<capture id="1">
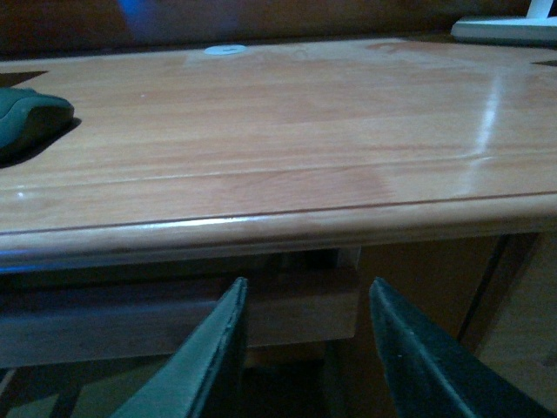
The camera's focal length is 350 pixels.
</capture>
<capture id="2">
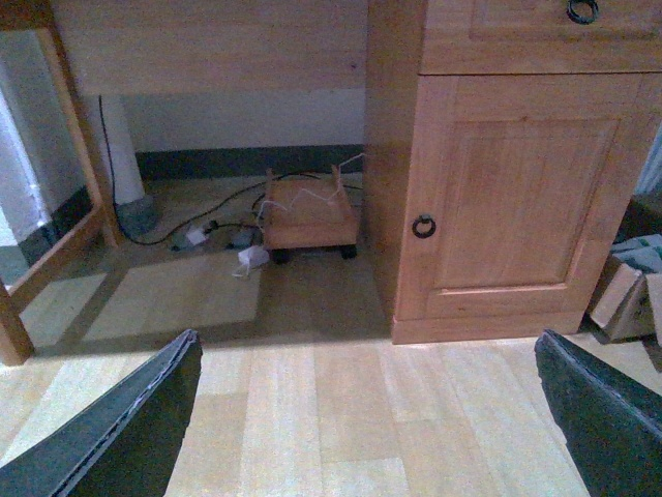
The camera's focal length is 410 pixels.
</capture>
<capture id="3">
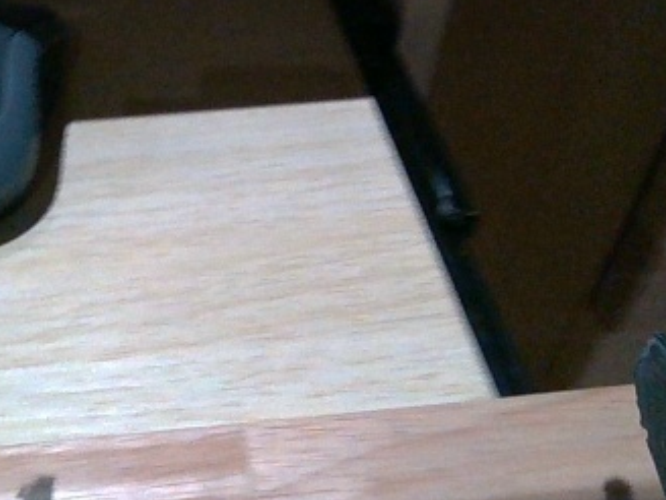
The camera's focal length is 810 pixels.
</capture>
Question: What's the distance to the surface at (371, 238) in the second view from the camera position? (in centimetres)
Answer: Close to 101.6 centimetres.

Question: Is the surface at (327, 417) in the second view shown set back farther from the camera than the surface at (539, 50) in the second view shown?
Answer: yes

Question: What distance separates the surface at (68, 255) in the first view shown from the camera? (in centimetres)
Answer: Roughly 16.4 centimetres.

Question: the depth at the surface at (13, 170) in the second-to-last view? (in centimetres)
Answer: The depth is 95.2 centimetres.

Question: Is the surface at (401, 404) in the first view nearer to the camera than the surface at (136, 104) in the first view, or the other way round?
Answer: The surface at (401, 404) in the first view is nearer.

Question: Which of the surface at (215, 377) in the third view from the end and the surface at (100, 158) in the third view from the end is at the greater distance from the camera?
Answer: I think the surface at (100, 158) in the third view from the end.

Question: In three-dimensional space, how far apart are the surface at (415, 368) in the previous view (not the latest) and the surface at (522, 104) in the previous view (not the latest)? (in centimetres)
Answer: My estimate is 50.8 centimetres.

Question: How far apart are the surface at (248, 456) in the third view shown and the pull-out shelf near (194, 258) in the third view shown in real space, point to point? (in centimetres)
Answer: I get 6.6 centimetres.

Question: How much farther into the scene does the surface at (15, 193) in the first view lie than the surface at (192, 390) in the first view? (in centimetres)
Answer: by 13.3 centimetres

